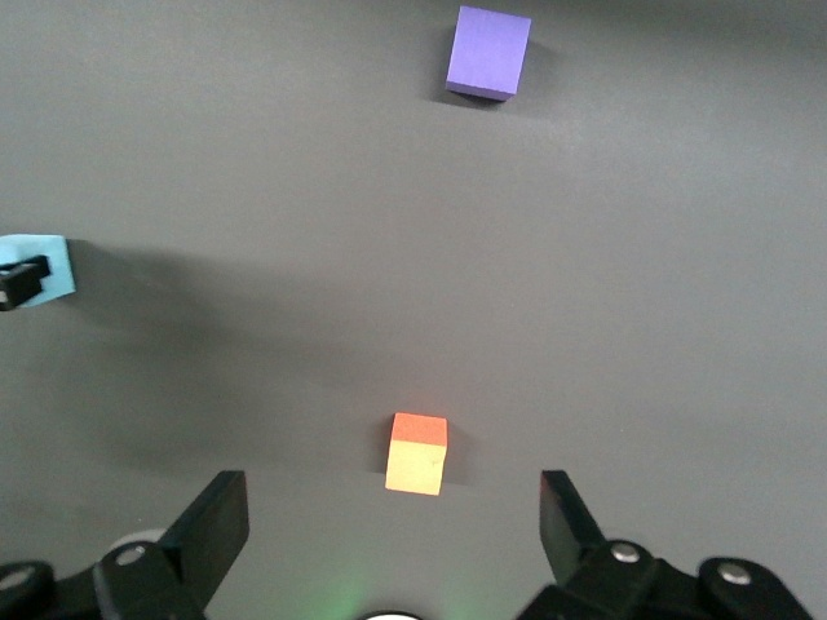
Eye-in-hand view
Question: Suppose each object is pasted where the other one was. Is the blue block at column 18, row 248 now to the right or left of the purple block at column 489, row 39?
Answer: right

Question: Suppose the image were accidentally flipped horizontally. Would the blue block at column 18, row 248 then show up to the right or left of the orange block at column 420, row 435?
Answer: right

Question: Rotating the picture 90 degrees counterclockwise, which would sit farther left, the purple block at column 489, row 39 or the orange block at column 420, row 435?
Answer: the purple block

